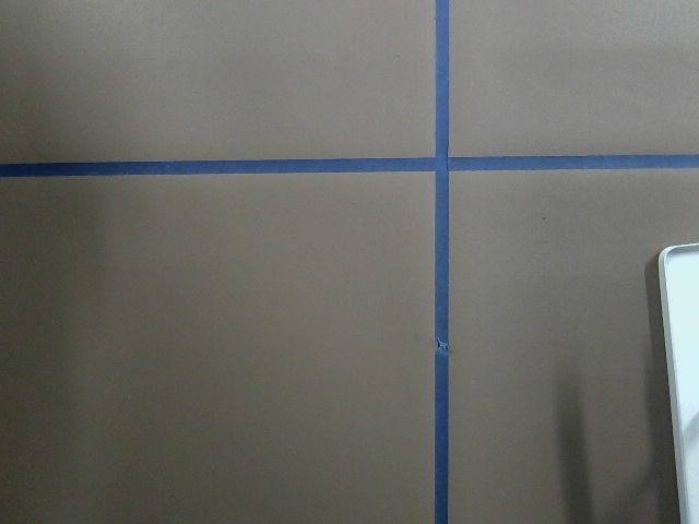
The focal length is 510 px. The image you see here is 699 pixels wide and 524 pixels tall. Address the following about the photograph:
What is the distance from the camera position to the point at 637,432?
367 millimetres

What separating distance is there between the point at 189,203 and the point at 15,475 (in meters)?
0.250

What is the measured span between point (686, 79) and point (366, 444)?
349 millimetres

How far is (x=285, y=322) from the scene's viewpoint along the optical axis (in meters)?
0.377

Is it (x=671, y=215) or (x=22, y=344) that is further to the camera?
(x=22, y=344)

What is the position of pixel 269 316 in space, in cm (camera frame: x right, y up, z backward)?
(-6.0, -3.8, -37.7)

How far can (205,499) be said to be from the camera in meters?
0.382

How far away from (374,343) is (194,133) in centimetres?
20.4

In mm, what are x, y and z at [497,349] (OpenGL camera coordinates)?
(107, -62, -370)

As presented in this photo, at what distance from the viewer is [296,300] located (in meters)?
0.376

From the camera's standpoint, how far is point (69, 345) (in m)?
0.384

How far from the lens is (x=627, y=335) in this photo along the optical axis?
0.366 metres

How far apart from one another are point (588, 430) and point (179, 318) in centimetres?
31.1

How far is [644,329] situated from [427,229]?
0.563 ft

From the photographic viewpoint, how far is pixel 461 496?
1.228ft

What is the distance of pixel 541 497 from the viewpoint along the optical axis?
37.2 cm

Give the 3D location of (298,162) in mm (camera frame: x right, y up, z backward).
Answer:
(-38, 75, -373)

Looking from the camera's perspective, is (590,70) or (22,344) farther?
(22,344)

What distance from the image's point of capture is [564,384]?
36.9 cm

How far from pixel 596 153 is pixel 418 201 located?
0.429ft
